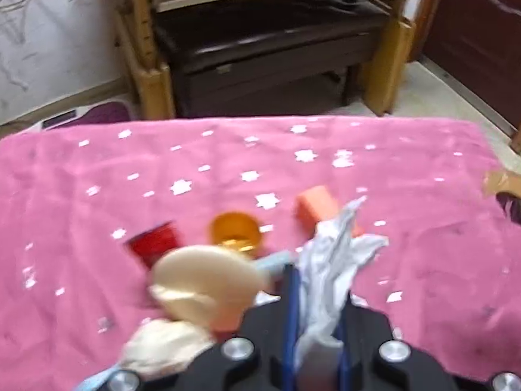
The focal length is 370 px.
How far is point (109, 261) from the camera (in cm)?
24.9
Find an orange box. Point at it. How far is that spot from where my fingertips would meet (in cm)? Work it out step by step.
Where the fingertips would meet: pixel (313, 290), depth ~ 13.1 cm
Orange box: pixel (316, 207), depth ~ 27.8 cm
Ahead = object depth - fingertip depth = 27.8 - 13.1 = 14.7 cm
Right of the fingertips ~ 0.2 cm
Down from the fingertips ~ -2.5 cm
Straight-line distance = sqrt(ahead**2 + right**2 + down**2) = sqrt(14.7**2 + 0.2**2 + (-2.5)**2) = 14.9 cm
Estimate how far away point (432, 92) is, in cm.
184.6
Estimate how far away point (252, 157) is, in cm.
33.5
